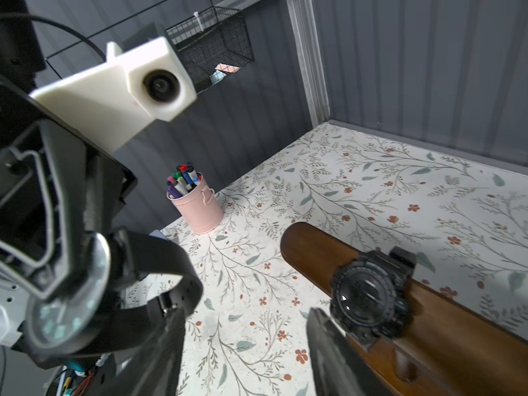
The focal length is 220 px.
Measure how far the chunky black watch is from the gripper's fingertips.
A: 2 in
B: 5 in
C: 1 in
B
the dark brown wooden T-shaped stand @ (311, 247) less than 8 in from the end effector fingertips
A: No
B: Yes
B
